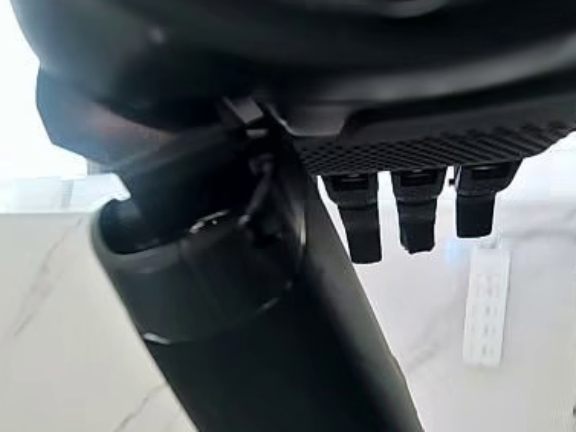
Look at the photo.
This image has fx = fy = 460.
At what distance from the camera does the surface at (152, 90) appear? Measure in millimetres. The depth is 57 millimetres.
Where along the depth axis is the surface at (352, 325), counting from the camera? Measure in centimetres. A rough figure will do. About 6 centimetres from the camera.
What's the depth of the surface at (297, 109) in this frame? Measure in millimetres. Roughly 61 millimetres.
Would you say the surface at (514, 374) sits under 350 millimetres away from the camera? no
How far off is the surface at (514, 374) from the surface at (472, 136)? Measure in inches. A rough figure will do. It comes to 32 inches.
